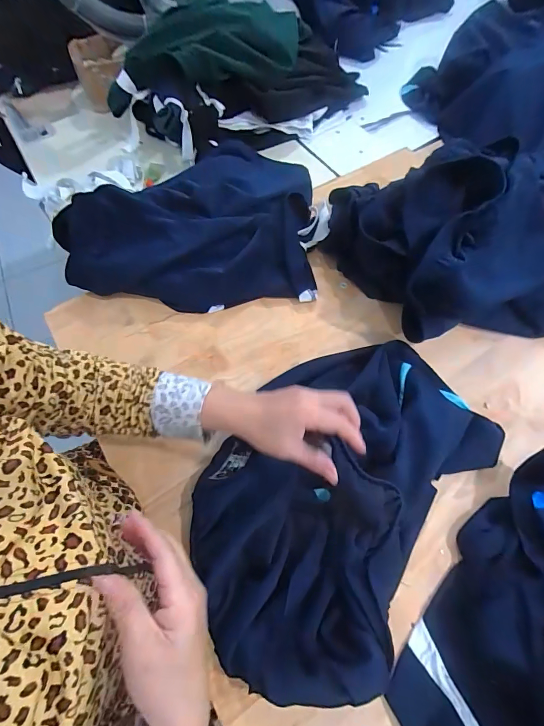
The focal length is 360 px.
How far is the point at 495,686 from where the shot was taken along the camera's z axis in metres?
0.346

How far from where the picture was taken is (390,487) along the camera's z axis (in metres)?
0.384

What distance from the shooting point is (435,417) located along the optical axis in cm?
45.3

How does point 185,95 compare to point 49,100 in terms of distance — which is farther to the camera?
point 49,100

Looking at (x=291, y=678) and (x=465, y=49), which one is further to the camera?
(x=465, y=49)

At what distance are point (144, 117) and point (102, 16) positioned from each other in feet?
0.520

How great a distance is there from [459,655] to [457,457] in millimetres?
204

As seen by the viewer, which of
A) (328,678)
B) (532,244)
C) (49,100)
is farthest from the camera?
(49,100)

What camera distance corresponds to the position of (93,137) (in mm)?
782

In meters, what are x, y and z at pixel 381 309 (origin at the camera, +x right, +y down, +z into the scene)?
(0.178, -0.086, 0.581)

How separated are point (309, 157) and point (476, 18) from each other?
21.31 inches

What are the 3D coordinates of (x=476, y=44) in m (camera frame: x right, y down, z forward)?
(0.465, -0.722, 0.812)

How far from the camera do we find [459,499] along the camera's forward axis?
0.450 meters

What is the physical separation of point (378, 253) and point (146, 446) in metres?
0.427

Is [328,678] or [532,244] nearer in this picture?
[328,678]

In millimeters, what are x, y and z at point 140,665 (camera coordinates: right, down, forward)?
(-86, 197, 234)

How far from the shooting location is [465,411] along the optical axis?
47.9 cm

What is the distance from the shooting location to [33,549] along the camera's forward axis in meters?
0.250

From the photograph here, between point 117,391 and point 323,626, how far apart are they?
326 mm

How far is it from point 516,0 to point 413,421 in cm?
119.9

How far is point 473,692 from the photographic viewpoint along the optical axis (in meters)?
0.354

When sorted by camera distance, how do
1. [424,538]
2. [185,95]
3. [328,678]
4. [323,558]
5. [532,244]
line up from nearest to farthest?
[328,678]
[323,558]
[424,538]
[532,244]
[185,95]

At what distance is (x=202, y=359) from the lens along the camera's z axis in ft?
1.768
